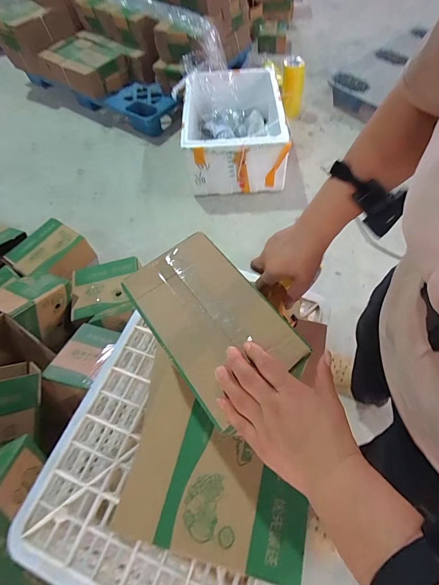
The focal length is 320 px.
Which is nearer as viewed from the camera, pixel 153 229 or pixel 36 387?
pixel 36 387

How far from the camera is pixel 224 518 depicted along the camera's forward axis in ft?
1.703

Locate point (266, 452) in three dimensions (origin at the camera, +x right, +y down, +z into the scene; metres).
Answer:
(0.047, 0.147, 0.341)

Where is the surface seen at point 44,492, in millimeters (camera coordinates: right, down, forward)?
(-259, 290, 590)

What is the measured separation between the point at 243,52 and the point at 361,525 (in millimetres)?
2830

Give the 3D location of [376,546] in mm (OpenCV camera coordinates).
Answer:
(110, 170, 249)

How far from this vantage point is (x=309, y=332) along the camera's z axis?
1.980ft

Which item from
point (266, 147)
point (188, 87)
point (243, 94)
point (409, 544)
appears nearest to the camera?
point (409, 544)

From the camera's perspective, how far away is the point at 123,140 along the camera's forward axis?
73.73 inches

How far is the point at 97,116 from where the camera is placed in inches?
85.26

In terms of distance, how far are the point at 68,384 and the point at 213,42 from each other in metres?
1.858

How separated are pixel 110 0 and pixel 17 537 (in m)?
2.808

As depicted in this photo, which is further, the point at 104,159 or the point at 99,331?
the point at 104,159

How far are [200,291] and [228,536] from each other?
335 mm

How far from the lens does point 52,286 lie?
1.163 m

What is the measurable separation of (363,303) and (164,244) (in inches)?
34.99

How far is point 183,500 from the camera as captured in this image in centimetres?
53.4

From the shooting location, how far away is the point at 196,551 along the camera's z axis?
51.0 centimetres

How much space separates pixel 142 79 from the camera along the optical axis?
6.861ft

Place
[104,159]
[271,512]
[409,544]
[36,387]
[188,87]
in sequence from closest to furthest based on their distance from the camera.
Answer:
[409,544] < [271,512] < [36,387] < [188,87] < [104,159]

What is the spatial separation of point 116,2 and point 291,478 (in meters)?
2.911

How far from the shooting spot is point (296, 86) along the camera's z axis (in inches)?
72.45

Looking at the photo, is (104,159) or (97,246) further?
(104,159)
